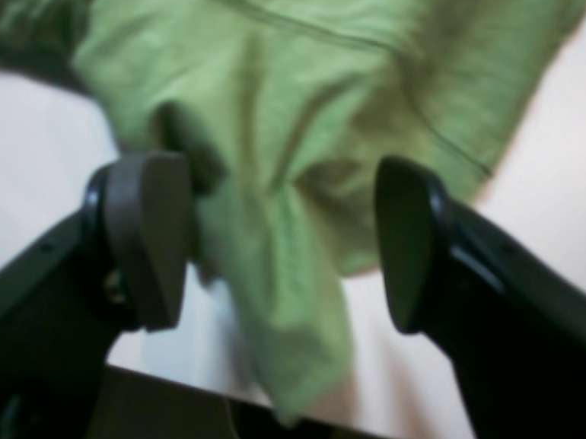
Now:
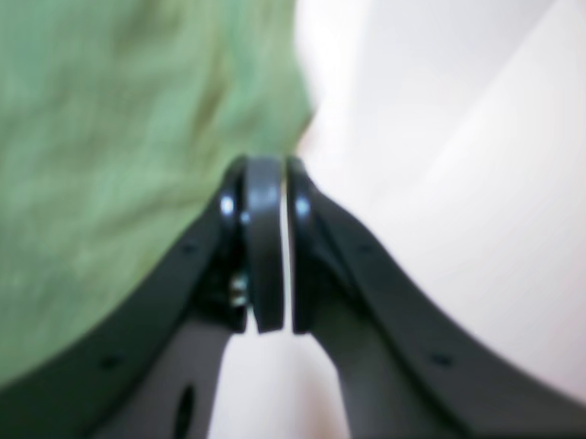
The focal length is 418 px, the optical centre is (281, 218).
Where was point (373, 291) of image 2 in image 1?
on the gripper
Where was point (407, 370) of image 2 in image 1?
on the gripper
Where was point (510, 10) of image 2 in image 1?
out of view
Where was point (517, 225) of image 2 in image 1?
out of view
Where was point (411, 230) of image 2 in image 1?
out of view
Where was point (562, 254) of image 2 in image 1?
out of view
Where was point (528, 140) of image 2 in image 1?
out of view
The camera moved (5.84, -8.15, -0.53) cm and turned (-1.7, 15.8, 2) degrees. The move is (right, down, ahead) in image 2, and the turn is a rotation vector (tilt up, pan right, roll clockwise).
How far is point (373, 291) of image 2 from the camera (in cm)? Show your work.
Same point in image 1: it moves with the camera, so can't triangulate
Depth ≈ 7.2 cm
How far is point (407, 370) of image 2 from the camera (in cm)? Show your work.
Same point in image 1: it moves with the camera, so can't triangulate
Depth ≈ 5.7 cm
